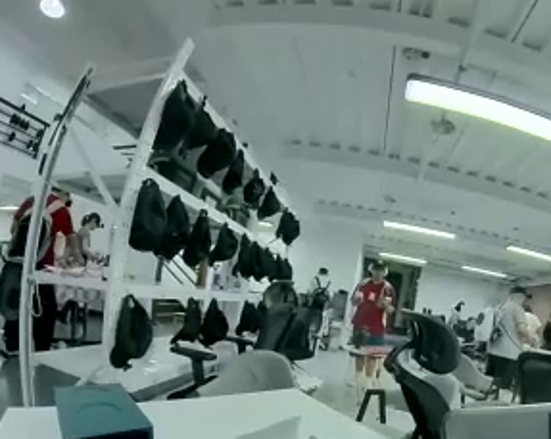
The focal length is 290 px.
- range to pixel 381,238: 4.55 m
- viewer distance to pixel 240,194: 2.14 m
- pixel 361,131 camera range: 3.28 m
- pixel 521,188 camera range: 2.93 m
